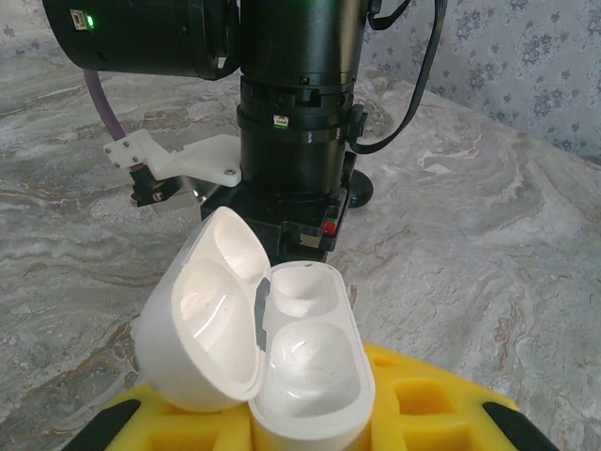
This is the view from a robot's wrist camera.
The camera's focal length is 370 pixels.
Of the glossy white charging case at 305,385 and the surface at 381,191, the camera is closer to the glossy white charging case at 305,385.
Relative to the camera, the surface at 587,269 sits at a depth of 0.366 m.
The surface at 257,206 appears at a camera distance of 0.174 m.
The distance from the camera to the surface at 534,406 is 0.249 m.
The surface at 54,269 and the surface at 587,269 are 0.473 m apart.
